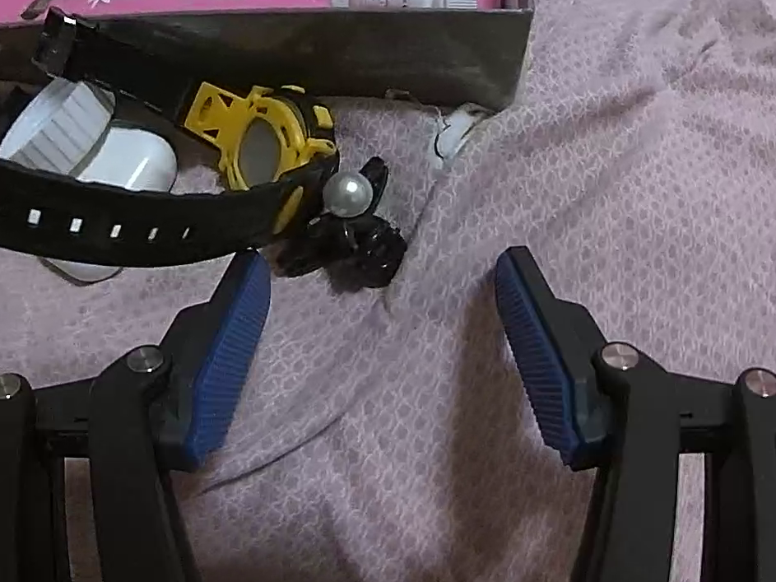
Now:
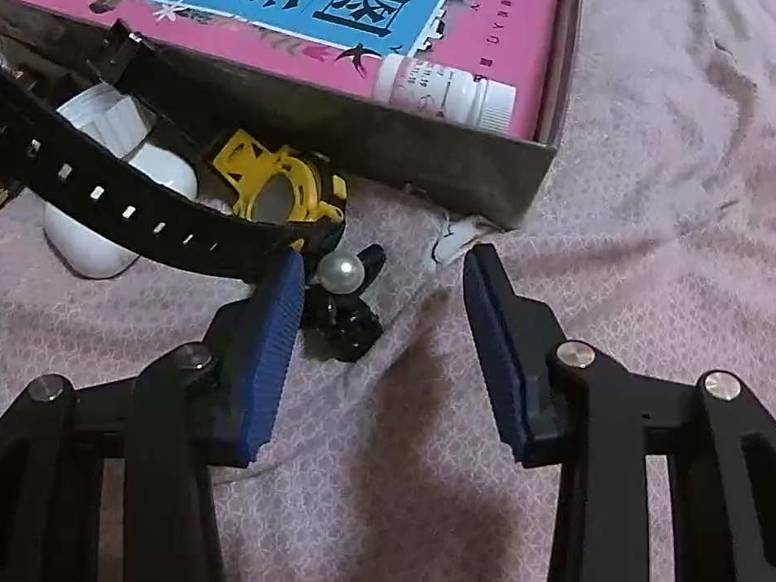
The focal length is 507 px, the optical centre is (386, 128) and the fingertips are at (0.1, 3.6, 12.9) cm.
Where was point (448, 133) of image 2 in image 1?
[418, 26]
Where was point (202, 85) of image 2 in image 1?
[153, 48]
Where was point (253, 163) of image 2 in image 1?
[226, 114]
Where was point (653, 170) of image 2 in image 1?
[628, 23]
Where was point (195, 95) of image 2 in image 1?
[148, 60]
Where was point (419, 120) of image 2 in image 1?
[385, 18]
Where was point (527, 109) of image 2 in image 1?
out of view
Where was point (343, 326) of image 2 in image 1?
[367, 247]
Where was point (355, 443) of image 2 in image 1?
[414, 368]
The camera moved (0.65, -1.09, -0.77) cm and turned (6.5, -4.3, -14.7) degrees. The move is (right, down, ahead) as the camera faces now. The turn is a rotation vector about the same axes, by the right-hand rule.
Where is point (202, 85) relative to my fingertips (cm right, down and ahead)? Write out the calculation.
In image 1: (153, 48)
Lens distortion: too large to triangulate
Depth ~ 16.7 cm
Right of the camera ~ -6.4 cm
Down from the camera ~ -1.5 cm
Offset = (right, down, depth) - fingertips = (-6.4, -1.5, 16.7) - (0.1, 3.6, 12.9) = (-6.5, -5.1, 3.8) cm
Between the fingers? no
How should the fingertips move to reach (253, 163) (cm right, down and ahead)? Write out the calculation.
In image 1: (226, 114)
Lens distortion: too large to triangulate
Depth ~ 16.8 cm
Right of the camera = (x - centre x) * depth / focal length = (253 - 386) * 16.8 / 507 = -4.4 cm
Down from the camera = (y - centre y) * depth / focal length = (163 - 128) * 16.8 / 507 = 1.2 cm
Offset = (right, down, depth) - fingertips = (-4.4, 1.2, 16.8) - (0.1, 3.6, 12.9) = (-4.5, -2.4, 3.9) cm
Between the fingers? no
